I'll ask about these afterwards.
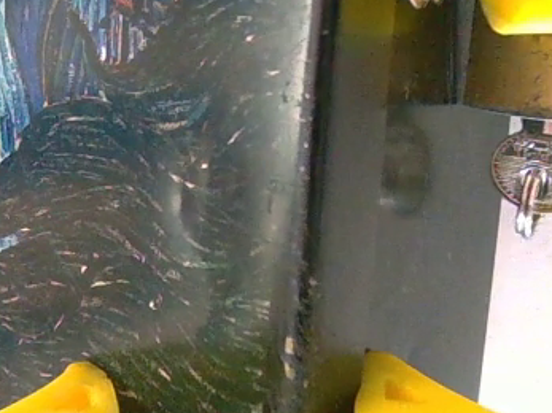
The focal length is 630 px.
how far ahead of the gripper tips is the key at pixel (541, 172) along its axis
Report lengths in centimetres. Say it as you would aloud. four centimetres
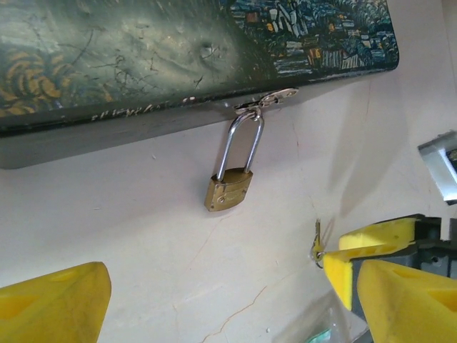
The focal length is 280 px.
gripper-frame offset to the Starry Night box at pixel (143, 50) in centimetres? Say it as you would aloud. left: three centimetres, then up: seven centimetres, then forward: three centimetres
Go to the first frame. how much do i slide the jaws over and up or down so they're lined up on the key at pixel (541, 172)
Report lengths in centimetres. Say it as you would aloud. right: six centimetres, then up: two centimetres
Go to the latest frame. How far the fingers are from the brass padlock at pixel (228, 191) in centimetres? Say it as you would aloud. nine centimetres
